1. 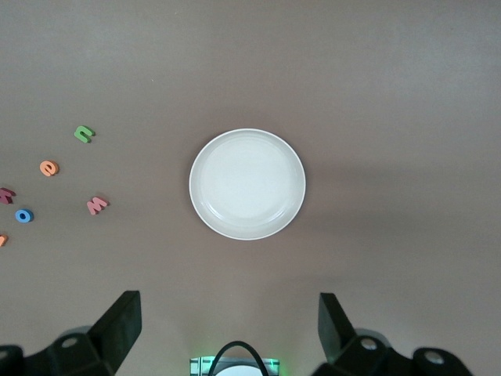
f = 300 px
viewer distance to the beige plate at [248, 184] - 536 mm.
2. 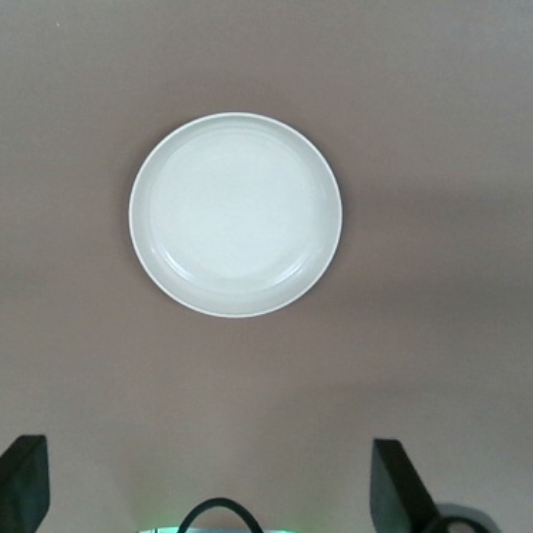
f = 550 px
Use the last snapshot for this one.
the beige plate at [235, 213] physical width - 200 mm.
